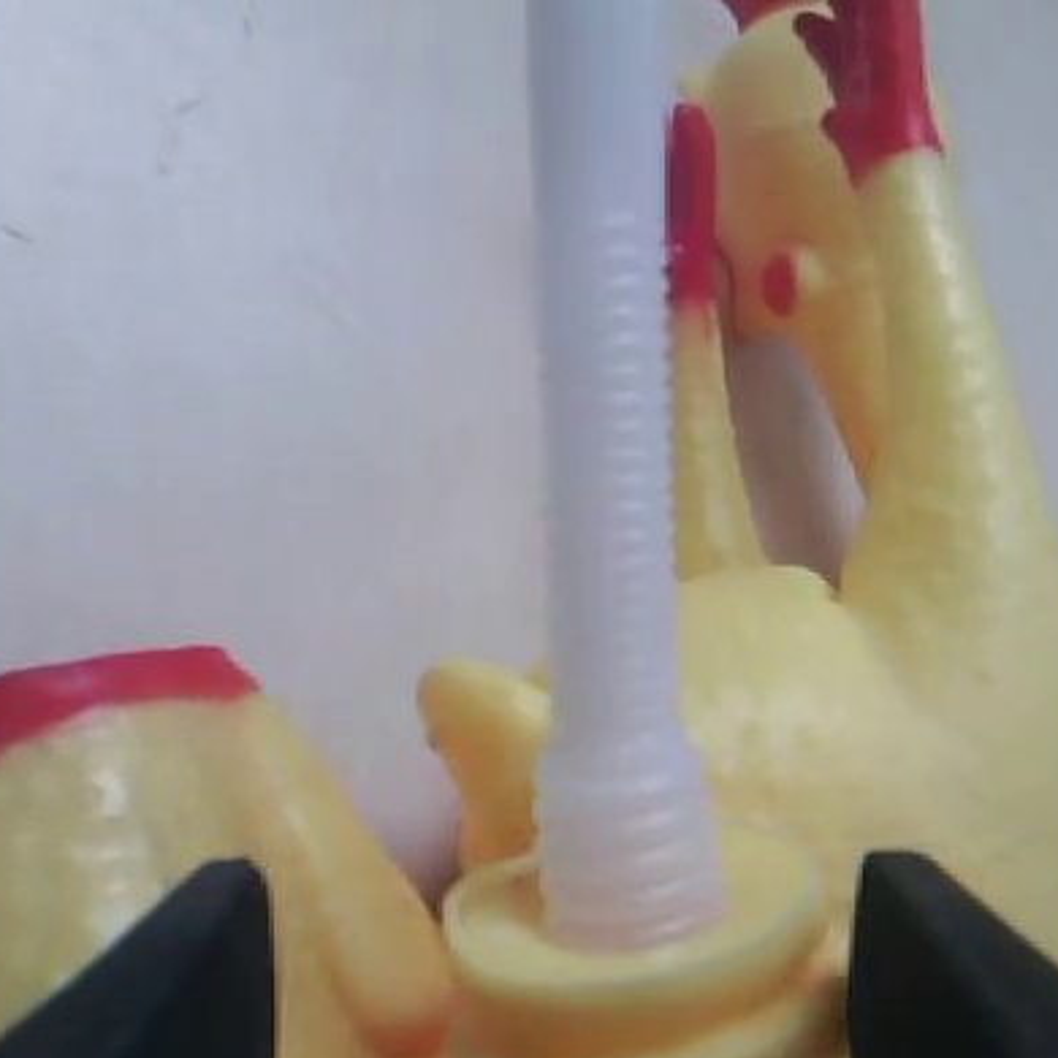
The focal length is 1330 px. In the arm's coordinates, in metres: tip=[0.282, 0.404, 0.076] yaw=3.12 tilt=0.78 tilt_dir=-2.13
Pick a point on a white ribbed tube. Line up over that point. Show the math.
White ribbed tube: at (628, 807)
Going straight down, the gripper lands at: (560, 948)
Offset right in the picture ~ 0.005 m
Offset up in the picture ~ 0.012 m
Picture right, in the arm's axes = (cos(yaw), sin(yaw)) = (cos(3.12), sin(3.12)) = (-1.000, 0.022)
Picture up, in the arm's axes = (-sin(yaw), cos(yaw)) = (-0.022, -1.000)
Move = offset right * picture right + offset up * picture up = 0.005 * (-1.000, 0.022) + 0.012 * (-0.022, -1.000) = (-0.005, -0.012) m
New position = tip + move = (0.282, 0.404) + (-0.005, -0.012) = (0.277, 0.392) m
Distance to move = sqrt((-0.005)**2 + (-0.012)**2) = 0.013 m
Lined up already (within 0.02 m)? 0.013 < 0.02, so yes
